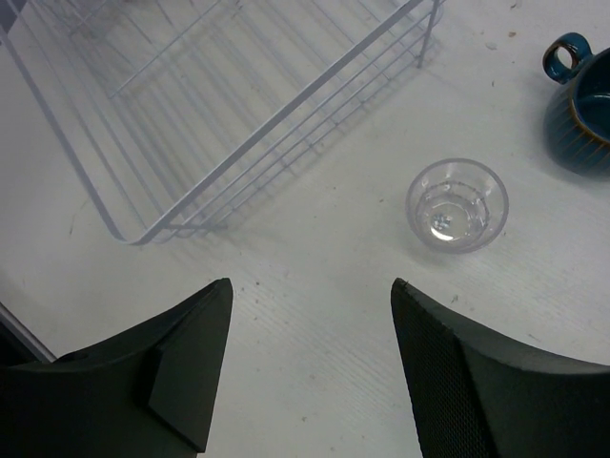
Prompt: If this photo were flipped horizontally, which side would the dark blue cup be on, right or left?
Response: left

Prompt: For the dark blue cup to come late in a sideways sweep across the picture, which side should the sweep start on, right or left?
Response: left

